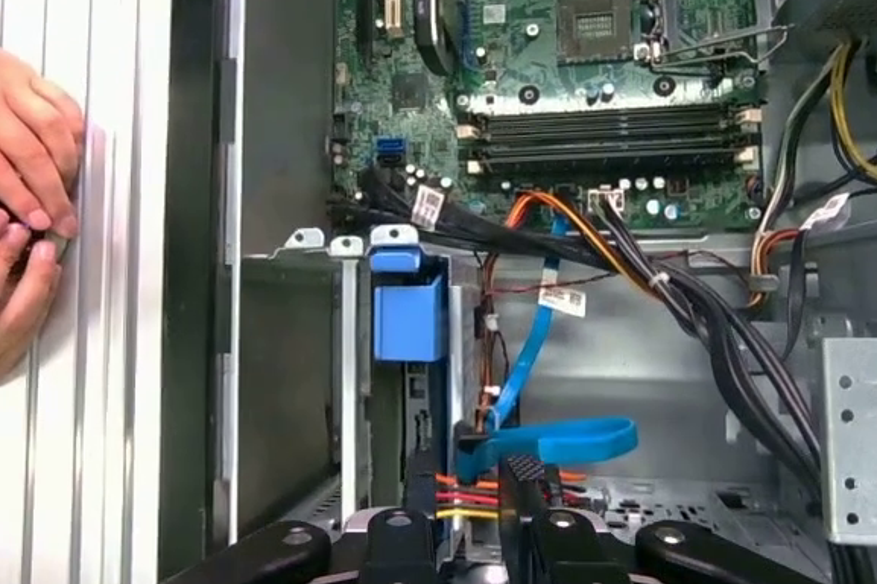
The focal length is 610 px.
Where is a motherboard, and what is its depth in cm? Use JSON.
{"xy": [561, 35], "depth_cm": 35.0}
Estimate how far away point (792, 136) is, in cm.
32.0
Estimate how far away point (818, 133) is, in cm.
32.5
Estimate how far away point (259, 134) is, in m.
0.265
